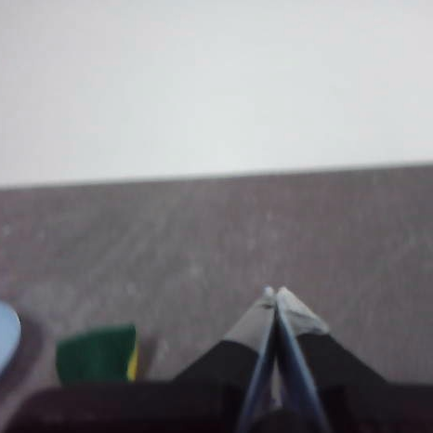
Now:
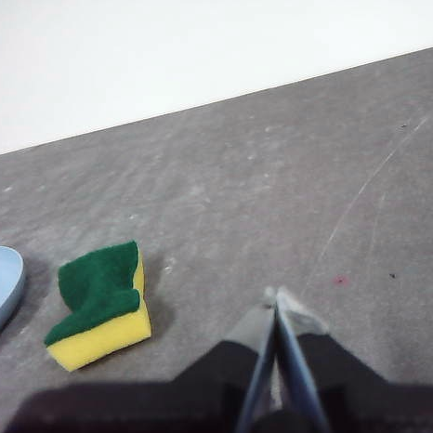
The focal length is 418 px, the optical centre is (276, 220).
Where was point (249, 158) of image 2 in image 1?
[249, 245]
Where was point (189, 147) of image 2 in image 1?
[192, 220]
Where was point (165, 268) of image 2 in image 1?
[158, 354]
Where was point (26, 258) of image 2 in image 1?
[20, 316]
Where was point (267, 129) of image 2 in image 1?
[268, 217]
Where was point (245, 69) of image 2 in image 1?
[255, 151]
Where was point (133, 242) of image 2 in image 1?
[132, 327]
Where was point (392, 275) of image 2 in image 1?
hidden
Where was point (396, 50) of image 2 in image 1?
[393, 160]
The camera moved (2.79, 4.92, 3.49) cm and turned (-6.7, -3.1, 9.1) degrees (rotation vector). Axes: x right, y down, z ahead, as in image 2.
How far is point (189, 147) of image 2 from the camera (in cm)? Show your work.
In image 1: (192, 220)
Lens distortion: small
With the camera's turn undone = (192, 220) rotated by (6.7, 3.1, -9.1) degrees = (212, 183)
Shift in y = 183 - 147 = 36 px
Pixels from centre = 183 - 220 = -37 px
Depth = (focal length * move down - pixels from centre * move ahead) / shift = (418 * 4.92 - (-37) * 3.49) / 36 = (2056.56 - (-129.13)) / 36 = 2185.69 / 36 = 60.7 cm
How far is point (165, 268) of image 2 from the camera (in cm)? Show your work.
In image 1: (158, 354)
Lens distortion: small
With the camera's turn undone = (158, 354) rotated by (6.7, 3.1, -9.1) degrees = (203, 315)
Shift in y = 315 - 268 = 47 px
Pixels from centre = 315 - 220 = 95 px
Depth = (focal length * move down - pixels from centre * move ahead) / shift = (418 * 4.92 - 95 * 3.49) / 47 = (2056.56 - 331.55) / 47 = 1725.01 / 47 = 36.7 cm
